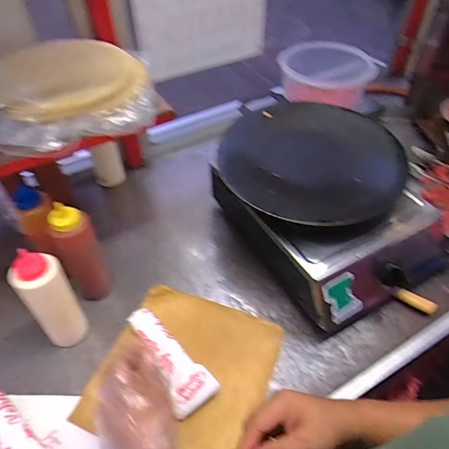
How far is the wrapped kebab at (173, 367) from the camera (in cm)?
58.4
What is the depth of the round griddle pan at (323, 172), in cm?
68.8
